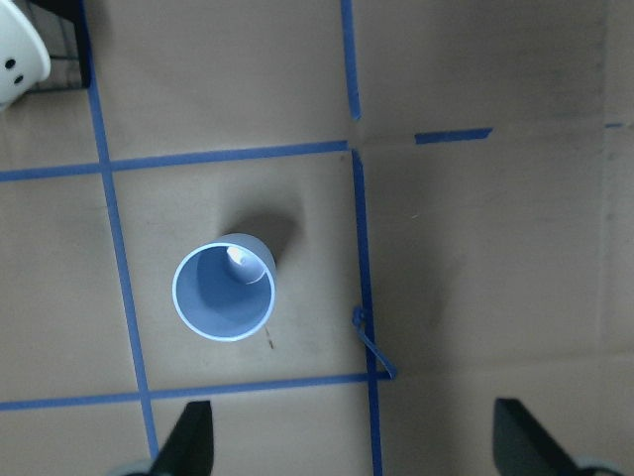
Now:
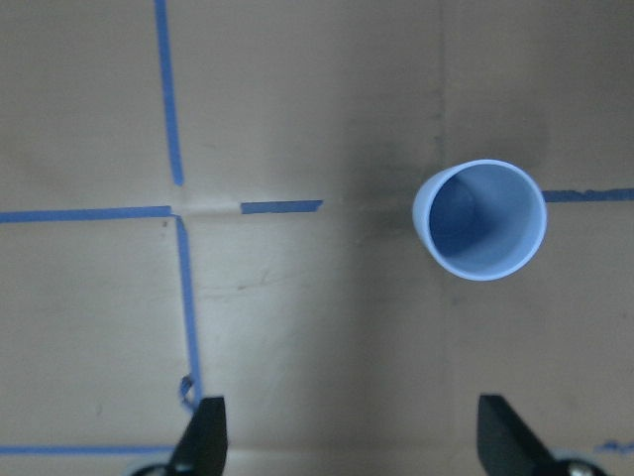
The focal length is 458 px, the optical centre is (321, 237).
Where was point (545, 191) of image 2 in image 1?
out of view
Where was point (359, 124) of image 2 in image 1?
[527, 54]
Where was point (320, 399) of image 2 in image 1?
[485, 316]
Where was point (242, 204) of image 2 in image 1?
[416, 135]
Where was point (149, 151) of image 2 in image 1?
[327, 87]
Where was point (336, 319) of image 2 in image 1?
[502, 240]
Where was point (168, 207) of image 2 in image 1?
[346, 142]
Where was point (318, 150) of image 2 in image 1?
[489, 80]
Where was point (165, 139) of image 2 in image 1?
[344, 75]
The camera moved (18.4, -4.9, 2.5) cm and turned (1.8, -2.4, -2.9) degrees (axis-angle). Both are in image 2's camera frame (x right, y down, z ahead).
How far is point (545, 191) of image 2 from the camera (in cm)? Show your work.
Same point in image 1: out of view, so can't triangulate
Depth by eye ≈ 39.3 cm
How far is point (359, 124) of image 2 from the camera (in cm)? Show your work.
Same point in image 1: (527, 54)
Lens distortion: small
Without the rotation = (527, 54) rotated by (-1.8, 2.4, 2.9) degrees = (557, 78)
Disparity in x = 557 − 359 = 198 px
Pixels from centre = 557 − 321 = 236 px
Depth = (focal length × move right − pixels from centre × move ahead) ÷ disparity = (458 × 18.4 − 236 × 2.5) ÷ 198 = (8427.2 − 590) ÷ 198 = 7837.2 ÷ 198 = 39.6 cm
